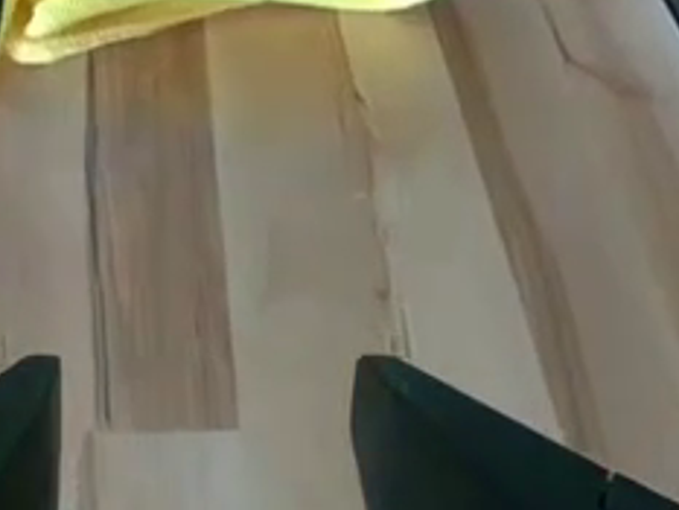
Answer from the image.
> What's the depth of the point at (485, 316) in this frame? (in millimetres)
about 297 millimetres
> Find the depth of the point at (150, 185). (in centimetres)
about 30.6 centimetres
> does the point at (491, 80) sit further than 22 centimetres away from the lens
yes
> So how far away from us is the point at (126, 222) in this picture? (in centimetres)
about 29.5 centimetres
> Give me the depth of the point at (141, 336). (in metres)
about 0.272 metres
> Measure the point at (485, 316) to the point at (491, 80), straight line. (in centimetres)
about 10.5 centimetres
